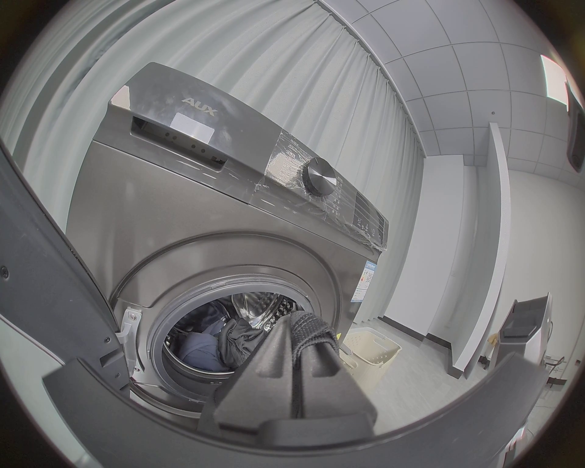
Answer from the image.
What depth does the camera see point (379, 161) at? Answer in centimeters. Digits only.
128.3
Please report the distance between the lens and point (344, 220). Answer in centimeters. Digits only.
27.2
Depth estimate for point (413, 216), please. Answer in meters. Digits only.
2.060
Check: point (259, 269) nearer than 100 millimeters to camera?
no
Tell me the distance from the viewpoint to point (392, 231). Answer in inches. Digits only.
64.6
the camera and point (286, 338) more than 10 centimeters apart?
no
